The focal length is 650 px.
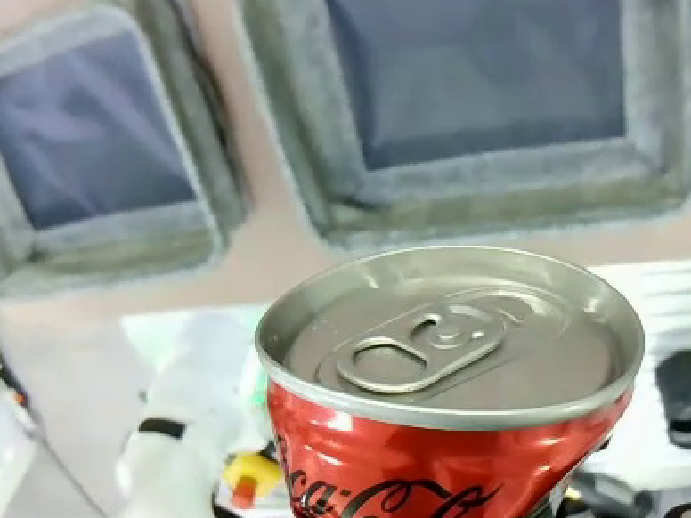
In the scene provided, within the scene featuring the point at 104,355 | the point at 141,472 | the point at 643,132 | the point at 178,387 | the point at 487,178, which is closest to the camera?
the point at 643,132

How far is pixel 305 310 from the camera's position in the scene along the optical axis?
5.54 inches

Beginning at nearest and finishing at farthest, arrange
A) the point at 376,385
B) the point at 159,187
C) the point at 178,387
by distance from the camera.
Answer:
the point at 376,385, the point at 159,187, the point at 178,387

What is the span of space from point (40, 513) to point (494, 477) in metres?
3.380

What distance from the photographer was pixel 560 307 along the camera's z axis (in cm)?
13.5

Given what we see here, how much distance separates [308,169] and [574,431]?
393 mm

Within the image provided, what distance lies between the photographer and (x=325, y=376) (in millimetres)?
119

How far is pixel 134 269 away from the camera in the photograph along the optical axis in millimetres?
543

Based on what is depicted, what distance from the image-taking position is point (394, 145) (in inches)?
19.88

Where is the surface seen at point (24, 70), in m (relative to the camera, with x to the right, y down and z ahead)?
(-0.286, -0.171, 0.516)

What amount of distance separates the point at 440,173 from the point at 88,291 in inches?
12.41

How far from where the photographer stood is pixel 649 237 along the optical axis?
51.1cm

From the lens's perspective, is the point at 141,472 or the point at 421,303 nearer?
the point at 421,303

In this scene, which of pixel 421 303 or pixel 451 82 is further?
pixel 451 82

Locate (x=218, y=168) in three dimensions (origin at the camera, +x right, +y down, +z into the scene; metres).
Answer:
(-0.098, -0.070, 0.492)

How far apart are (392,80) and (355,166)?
77mm

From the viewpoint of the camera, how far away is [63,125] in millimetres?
544

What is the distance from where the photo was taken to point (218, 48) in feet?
1.603

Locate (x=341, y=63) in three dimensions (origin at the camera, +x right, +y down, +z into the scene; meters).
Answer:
(-0.005, -0.146, 0.473)

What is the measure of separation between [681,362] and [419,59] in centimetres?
52.9

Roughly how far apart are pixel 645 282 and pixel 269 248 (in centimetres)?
42.6

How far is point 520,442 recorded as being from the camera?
3.80 inches

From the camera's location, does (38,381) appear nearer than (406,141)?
No
